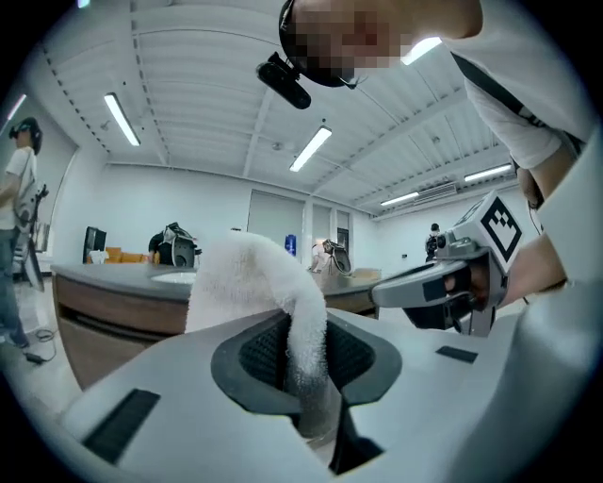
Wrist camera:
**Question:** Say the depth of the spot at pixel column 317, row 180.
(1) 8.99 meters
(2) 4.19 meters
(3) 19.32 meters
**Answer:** 2

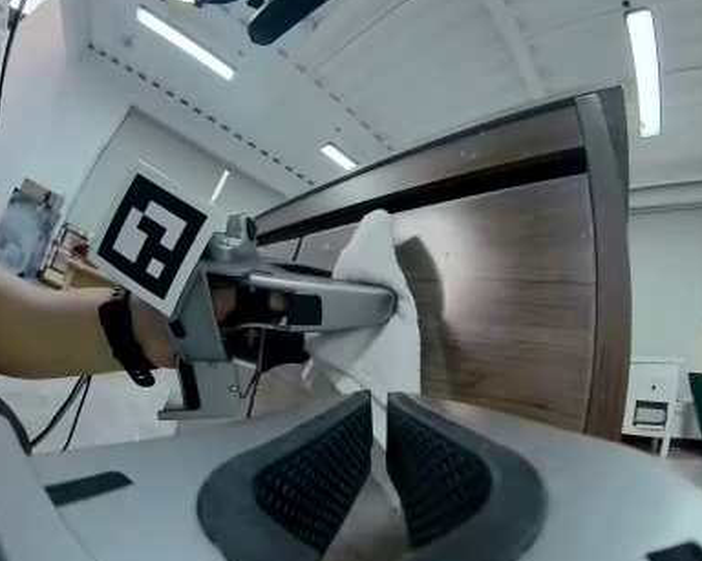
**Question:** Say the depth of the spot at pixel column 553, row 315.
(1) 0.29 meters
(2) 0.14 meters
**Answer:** 2

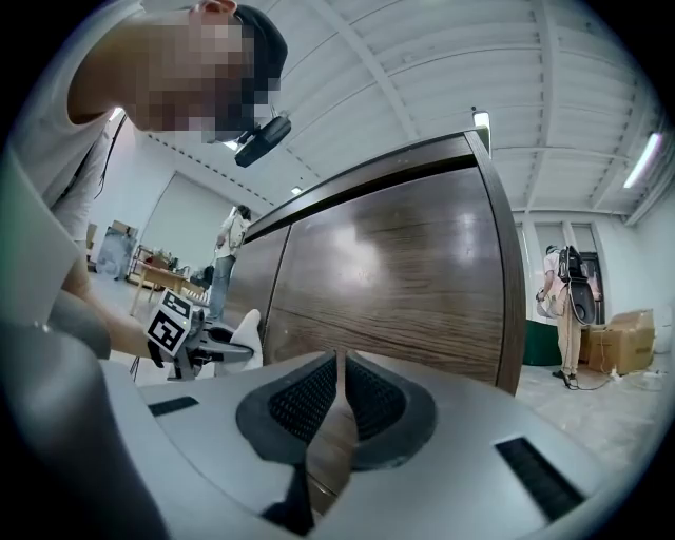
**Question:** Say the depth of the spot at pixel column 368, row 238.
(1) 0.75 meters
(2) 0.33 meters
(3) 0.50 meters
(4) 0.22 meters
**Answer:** 4

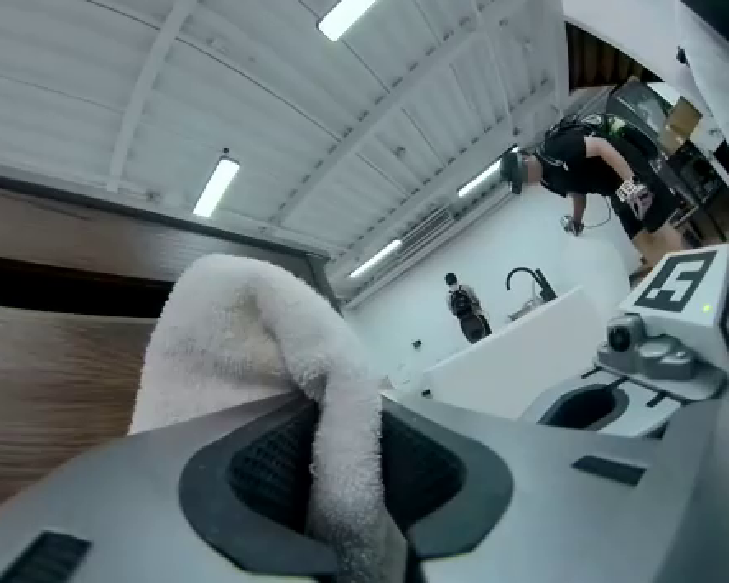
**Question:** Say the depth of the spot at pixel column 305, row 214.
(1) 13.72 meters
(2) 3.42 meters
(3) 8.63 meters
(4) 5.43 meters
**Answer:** 2

